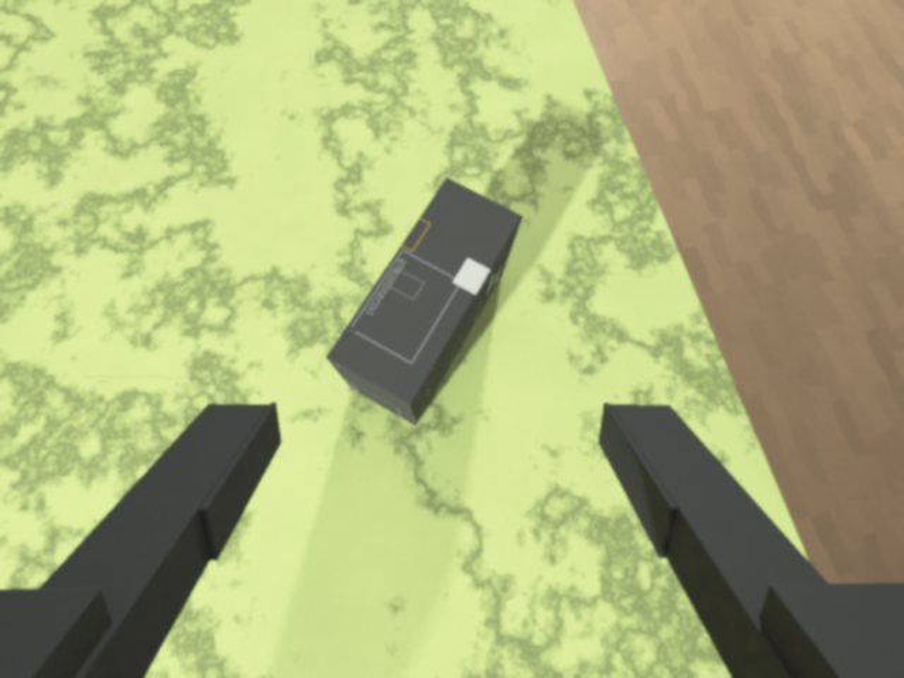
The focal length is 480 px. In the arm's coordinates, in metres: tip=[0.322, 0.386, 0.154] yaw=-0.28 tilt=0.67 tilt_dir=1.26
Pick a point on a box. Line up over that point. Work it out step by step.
Box: pixel (427, 301)
Spot straight below the gripper: (434, 459)
Error right in the picture ≈ -0.004 m
Error up in the picture ≈ 0.069 m
Picture right, in the arm's axes = (cos(yaw), sin(yaw)) = (cos(-0.28), sin(-0.28)) = (0.961, -0.276)
Picture up, in the arm's axes = (-sin(yaw), cos(yaw)) = (0.276, 0.961)
Move = error right · picture right + error up · picture up = -0.004 · (0.961, -0.276) + 0.069 · (0.276, 0.961) = (0.015, 0.067) m
Target = tip + move = (0.322, 0.386) + (0.015, 0.067) = (0.337, 0.453) m
Distance to move = √(0.015² + 0.067²) = 0.069 m
Already lined up (within 0.02 m)? 0.069 ≥ 0.02, so no
